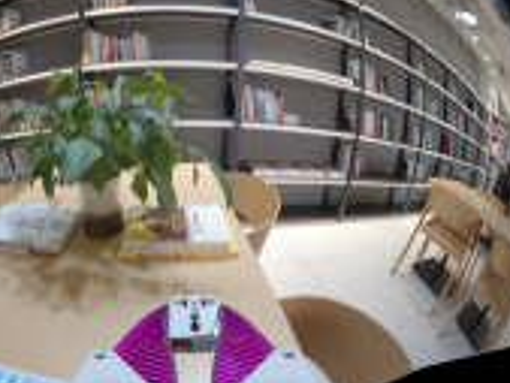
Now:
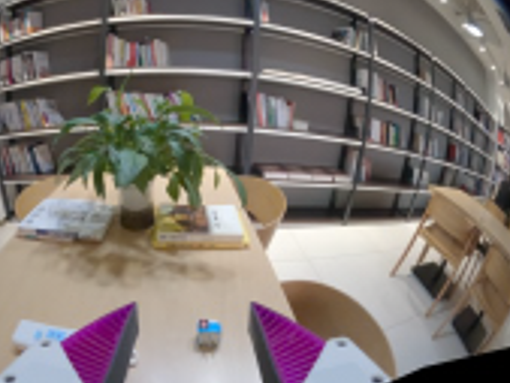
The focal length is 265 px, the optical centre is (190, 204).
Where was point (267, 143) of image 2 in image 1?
[255, 138]
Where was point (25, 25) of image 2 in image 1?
[4, 24]
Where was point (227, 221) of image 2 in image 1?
[210, 225]
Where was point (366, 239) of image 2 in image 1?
[363, 236]
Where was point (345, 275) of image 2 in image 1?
[343, 276]
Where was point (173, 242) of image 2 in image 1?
[143, 253]
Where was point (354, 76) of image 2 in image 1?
[345, 67]
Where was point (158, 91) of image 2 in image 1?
hidden
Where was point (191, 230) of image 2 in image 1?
[165, 238]
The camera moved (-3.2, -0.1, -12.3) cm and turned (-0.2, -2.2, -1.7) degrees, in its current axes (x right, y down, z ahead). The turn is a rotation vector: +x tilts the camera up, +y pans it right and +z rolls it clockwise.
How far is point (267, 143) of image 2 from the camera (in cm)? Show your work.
Same point in image 1: (255, 138)
Lens distortion: small
Without the rotation = (255, 138) rotated by (0.2, 2.2, 1.7) degrees = (268, 138)
Parallax in y = 138 - 143 = -5 px, too small to triangulate
Depth: about 222.2 cm
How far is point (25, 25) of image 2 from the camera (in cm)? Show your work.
Same point in image 1: (4, 24)
Lens distortion: too large to triangulate
Depth: about 143.5 cm
